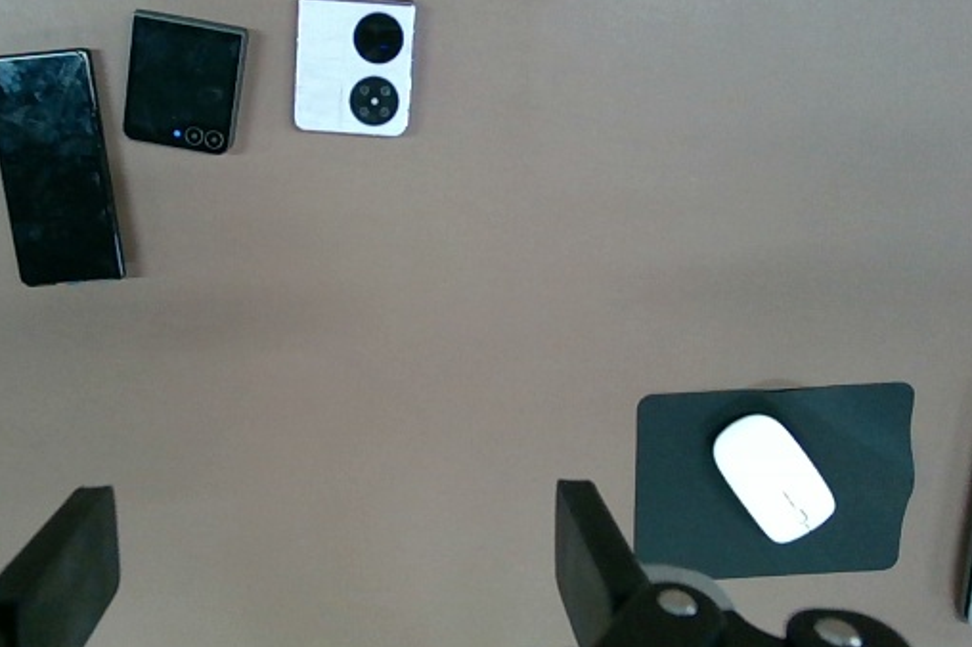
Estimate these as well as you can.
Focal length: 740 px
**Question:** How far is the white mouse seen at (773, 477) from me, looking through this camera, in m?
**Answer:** 0.529 m

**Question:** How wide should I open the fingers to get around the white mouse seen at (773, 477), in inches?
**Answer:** 2.3 in

